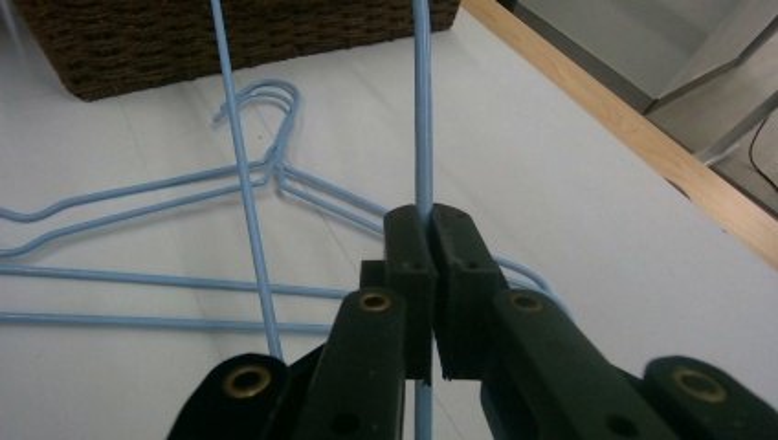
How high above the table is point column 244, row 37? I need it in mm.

28

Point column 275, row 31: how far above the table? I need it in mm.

29

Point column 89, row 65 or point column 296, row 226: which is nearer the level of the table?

point column 296, row 226

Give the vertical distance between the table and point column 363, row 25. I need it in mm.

22

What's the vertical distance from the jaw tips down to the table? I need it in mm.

139

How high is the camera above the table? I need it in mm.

232

